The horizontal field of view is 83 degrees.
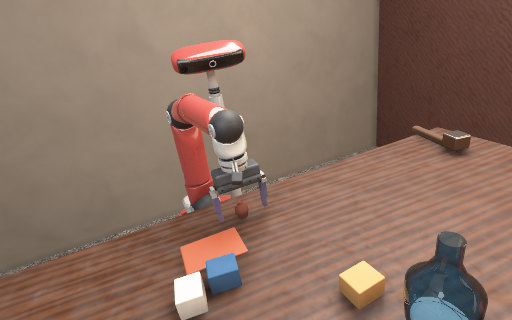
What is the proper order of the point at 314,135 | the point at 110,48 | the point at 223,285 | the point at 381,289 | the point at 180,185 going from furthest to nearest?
the point at 314,135 > the point at 180,185 > the point at 110,48 > the point at 223,285 > the point at 381,289

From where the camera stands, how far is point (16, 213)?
6.112 ft

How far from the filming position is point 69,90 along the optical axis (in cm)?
174.6

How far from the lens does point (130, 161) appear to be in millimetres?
2021

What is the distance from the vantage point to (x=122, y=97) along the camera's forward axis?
1.867 metres

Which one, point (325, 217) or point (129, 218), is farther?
point (129, 218)

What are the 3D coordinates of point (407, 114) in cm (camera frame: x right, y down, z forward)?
(123.3, -37.0, 237.3)

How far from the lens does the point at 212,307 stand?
1.758ft

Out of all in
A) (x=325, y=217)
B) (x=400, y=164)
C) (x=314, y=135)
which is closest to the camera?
(x=325, y=217)

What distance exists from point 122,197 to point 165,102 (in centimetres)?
74.9

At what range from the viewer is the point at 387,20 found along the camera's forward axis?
228.9cm

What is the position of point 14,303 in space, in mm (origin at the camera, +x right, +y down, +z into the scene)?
(-513, 305, 619)

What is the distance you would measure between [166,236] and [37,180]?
159.1 centimetres

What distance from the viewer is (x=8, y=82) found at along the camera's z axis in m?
1.626

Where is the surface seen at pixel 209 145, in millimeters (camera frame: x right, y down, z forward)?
(-351, -109, 2200)

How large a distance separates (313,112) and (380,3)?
987 mm

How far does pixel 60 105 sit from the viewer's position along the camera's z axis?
1755 millimetres

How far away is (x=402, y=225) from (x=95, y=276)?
70.0 centimetres

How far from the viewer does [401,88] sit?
2.353 m

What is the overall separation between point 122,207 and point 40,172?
546 mm

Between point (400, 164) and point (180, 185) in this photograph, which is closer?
point (400, 164)

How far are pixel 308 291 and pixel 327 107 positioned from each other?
2.130 m

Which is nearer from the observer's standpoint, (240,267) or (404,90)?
(240,267)
